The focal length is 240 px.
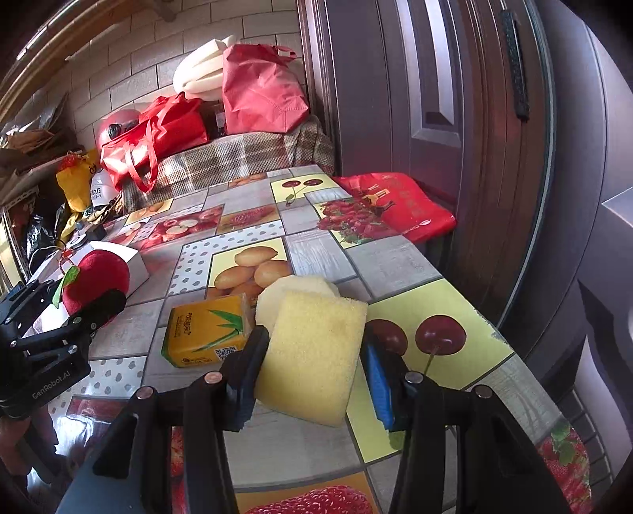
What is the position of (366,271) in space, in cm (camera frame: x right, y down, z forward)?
(5.2, 0.3, 23.6)

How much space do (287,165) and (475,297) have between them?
590mm

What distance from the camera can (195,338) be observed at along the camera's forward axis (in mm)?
163

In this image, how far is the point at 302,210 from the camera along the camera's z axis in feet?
1.243

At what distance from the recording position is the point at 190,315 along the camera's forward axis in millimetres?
180

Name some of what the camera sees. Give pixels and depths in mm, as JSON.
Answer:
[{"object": "red bag", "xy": [400, 206], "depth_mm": 587}, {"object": "pale round sponge", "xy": [272, 301], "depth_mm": 182}, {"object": "yellow sponge", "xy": [313, 356], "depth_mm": 96}, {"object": "yellow tissue pack", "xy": [206, 336], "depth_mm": 164}, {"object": "brown door", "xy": [435, 79], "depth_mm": 389}, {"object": "table", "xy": [396, 269], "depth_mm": 231}]

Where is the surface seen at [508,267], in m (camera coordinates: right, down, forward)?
(0.248, -0.001, 0.237)

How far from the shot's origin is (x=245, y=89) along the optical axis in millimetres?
558

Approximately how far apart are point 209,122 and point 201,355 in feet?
2.843

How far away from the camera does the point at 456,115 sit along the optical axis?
0.384m

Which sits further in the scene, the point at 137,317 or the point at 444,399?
the point at 137,317

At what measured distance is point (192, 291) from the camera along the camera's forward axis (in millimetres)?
253

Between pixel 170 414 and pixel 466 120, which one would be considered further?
pixel 466 120

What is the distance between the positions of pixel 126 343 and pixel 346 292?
0.233 meters

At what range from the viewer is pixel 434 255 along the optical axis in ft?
1.955

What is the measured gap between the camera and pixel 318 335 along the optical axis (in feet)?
0.334

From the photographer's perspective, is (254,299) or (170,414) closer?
(170,414)
